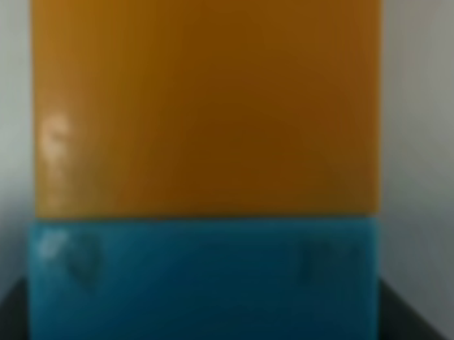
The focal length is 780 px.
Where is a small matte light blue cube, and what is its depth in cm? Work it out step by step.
Pixel: (203, 302)
Opposite edges: (29, 321), (376, 321)
Size in pixels = 376 − 29 = 347 px
Real size ≈ 4.3 cm
Depth = focal length × real size / size in pixels = 780 × 4.3 / 347 = 9.7 cm
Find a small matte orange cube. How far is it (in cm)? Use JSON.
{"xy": [206, 34], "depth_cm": 9.5}
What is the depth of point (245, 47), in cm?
9.5
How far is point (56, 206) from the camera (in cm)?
9.6
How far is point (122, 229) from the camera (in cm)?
9.6
